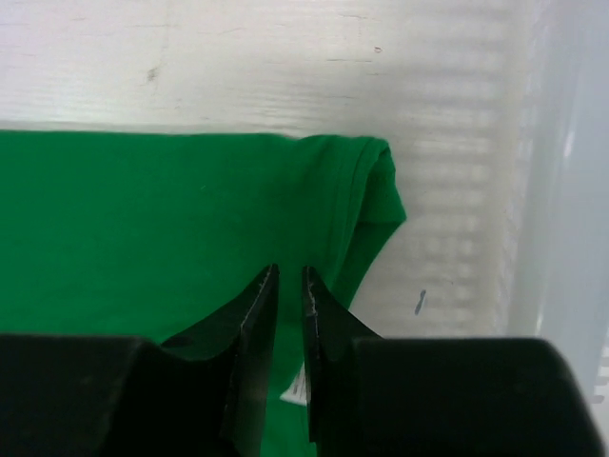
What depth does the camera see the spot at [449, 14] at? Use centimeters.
13.8 centimeters, roughly.
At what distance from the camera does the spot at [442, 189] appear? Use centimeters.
I'd estimate 15.4 centimeters.
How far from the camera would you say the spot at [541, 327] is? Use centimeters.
Approximately 16.3 centimeters.
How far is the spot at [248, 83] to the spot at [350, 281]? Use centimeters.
Around 9.3 centimeters, point to point.
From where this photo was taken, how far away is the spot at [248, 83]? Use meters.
0.151 meters from the camera.
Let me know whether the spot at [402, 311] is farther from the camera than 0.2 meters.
no
